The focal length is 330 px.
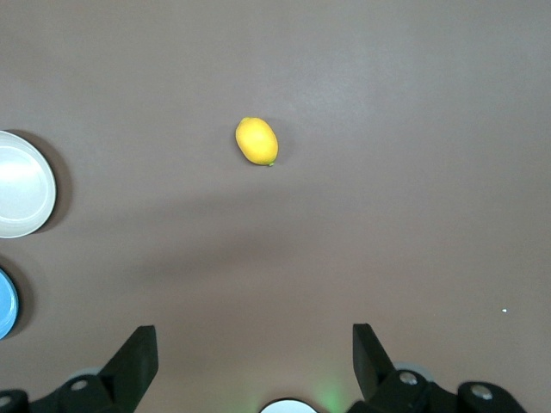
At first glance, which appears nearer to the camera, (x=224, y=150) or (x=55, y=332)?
(x=224, y=150)

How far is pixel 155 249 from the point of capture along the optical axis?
2.131 feet

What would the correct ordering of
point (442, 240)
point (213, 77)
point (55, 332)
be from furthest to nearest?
point (55, 332) > point (442, 240) > point (213, 77)

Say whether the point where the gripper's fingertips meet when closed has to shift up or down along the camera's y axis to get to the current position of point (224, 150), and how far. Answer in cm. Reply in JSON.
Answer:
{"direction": "up", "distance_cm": 16.6}

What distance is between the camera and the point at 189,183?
0.623m

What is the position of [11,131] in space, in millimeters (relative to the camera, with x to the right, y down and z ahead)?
(-489, -141, 607)

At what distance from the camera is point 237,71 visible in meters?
0.583

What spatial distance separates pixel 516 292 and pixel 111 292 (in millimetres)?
814

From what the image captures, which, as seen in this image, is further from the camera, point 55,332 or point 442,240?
point 55,332

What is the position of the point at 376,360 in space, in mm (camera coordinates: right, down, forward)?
(35, 54, 116)

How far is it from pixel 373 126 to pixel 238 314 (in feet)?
1.469

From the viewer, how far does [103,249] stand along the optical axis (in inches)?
25.64

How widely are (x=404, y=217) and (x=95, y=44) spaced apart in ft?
2.095

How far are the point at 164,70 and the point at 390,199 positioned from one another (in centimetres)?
47.0

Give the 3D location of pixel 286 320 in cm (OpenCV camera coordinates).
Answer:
(1.7, 22.9, 67.5)

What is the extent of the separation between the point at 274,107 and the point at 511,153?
1.454 feet

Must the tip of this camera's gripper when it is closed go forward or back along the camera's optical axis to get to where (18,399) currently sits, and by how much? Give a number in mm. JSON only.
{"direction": "back", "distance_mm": 67}

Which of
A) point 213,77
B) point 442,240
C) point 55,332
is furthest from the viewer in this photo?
point 55,332

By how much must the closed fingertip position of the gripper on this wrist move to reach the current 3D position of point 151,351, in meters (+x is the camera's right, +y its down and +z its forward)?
(-0.044, 0.003, -0.019)

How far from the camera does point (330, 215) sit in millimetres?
632

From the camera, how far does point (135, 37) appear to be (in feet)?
1.881

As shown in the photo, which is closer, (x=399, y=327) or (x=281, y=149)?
(x=281, y=149)

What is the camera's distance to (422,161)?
610 millimetres

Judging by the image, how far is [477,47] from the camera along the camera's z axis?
57.0 centimetres

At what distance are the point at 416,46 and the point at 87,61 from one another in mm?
576

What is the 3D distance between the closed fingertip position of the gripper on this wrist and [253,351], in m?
0.579

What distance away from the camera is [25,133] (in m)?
0.608
